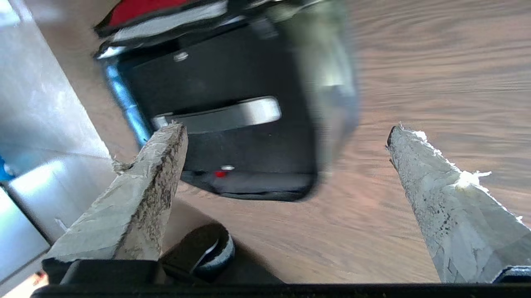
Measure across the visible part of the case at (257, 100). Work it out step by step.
Real span: about 35.0 cm
Edge pixels: (117, 100), (358, 100)
Span in pixels = 358 - 117 = 241 px
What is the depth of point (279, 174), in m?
0.326
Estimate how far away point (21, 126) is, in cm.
107.8
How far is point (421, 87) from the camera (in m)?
0.333
